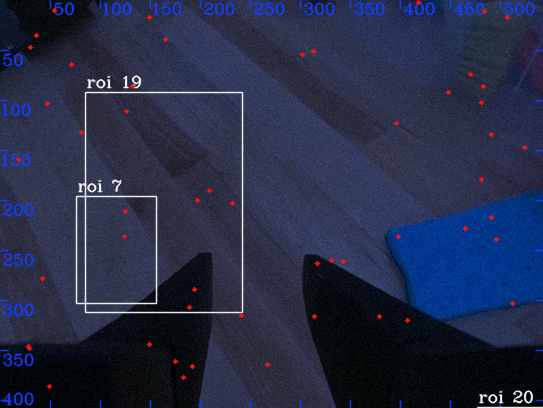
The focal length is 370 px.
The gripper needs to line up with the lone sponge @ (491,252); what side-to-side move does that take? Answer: 0.156 metres to the right.
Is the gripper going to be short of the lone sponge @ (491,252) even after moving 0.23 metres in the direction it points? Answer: Nope.
